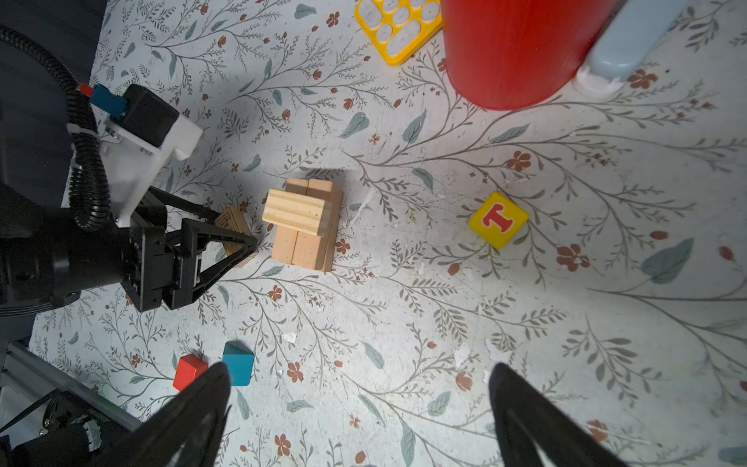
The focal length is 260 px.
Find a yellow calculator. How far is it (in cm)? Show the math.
Location: (398, 23)
Endpoints: (365, 32), (435, 32)
Size in the image = 435 - 365 = 70 px
Physical size ≈ 6.9 cm
Depth = focal length × physical size / size in the image = 260 × 6.9 / 70 = 25.6 cm
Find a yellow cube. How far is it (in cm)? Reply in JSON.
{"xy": [499, 219], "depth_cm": 18.8}
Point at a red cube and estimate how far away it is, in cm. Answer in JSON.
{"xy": [193, 367], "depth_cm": 28.4}
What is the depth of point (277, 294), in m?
0.273
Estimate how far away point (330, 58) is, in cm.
28.6
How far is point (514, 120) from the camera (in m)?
0.210
